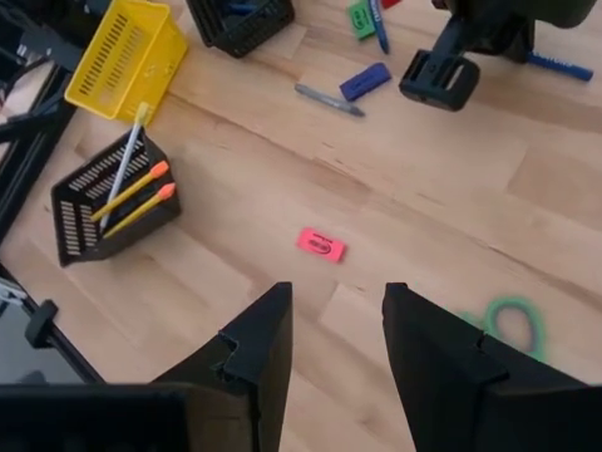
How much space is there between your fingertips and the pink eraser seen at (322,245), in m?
0.282 meters
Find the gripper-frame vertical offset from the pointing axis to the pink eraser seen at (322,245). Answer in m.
0.097 meters down
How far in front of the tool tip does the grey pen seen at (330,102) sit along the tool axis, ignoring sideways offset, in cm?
34.9 centimeters
